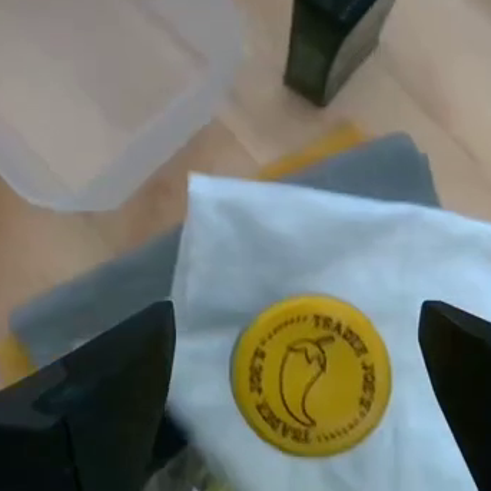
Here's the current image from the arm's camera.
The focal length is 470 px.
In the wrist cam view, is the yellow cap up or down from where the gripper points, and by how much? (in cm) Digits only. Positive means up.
-2.3

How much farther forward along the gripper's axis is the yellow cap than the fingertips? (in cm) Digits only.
1.3

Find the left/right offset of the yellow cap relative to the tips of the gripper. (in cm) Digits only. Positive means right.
0.6

